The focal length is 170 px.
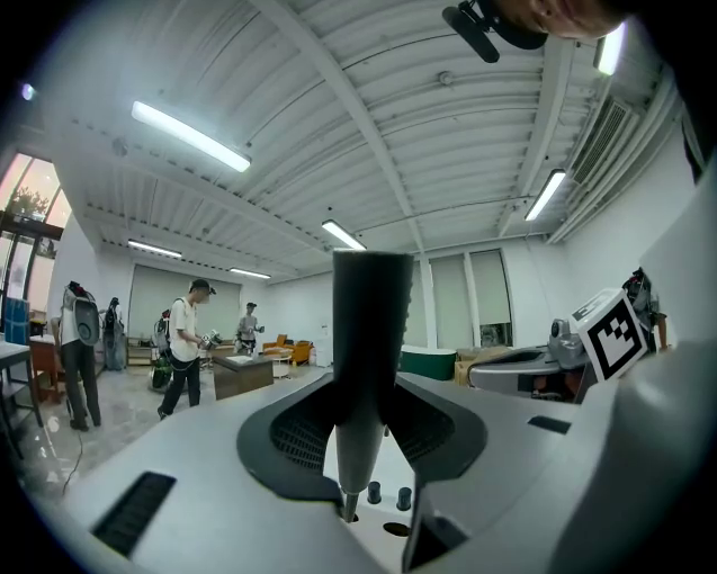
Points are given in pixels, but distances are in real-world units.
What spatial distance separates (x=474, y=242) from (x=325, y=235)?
319.4cm

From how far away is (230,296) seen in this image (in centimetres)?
454.9

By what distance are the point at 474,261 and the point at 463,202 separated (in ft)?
5.196

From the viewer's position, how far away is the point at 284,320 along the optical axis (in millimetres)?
5330

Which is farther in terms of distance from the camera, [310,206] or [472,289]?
[472,289]

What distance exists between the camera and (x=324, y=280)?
4.858m

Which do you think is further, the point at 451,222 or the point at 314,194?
the point at 451,222

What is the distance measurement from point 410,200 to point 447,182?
58.6cm

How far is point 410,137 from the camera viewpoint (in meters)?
1.314

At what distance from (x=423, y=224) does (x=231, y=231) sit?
361.3 centimetres

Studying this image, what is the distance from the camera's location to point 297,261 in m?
4.519

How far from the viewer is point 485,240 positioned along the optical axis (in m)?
3.014

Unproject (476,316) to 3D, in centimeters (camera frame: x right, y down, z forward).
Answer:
(240.3, 60.3, 303.3)

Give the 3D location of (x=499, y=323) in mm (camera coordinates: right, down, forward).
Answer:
(2923, 755, 2908)

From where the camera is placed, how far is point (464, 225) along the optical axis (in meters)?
2.931

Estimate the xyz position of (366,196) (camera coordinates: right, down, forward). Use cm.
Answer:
(11.0, -126.1, 219.9)

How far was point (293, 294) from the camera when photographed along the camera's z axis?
17.471 feet

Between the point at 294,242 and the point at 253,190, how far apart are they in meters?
1.606

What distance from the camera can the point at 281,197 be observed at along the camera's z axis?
6.776 ft

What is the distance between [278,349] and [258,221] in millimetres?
3414

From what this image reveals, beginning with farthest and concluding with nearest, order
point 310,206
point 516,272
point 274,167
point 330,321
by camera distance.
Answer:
point 330,321, point 516,272, point 310,206, point 274,167

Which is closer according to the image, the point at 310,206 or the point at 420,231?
the point at 310,206

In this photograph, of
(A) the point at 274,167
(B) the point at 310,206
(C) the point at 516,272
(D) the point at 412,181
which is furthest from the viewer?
(C) the point at 516,272
